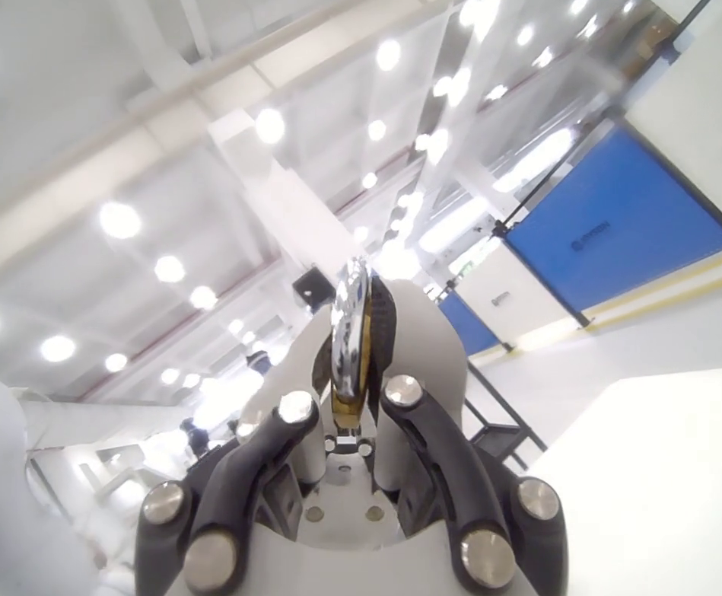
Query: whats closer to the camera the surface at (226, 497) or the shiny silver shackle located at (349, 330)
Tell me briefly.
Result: The surface at (226, 497), by the look of it.
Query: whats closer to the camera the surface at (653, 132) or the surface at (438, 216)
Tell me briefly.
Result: The surface at (653, 132), by the look of it.
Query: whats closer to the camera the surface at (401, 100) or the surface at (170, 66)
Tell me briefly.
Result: The surface at (170, 66), by the look of it.
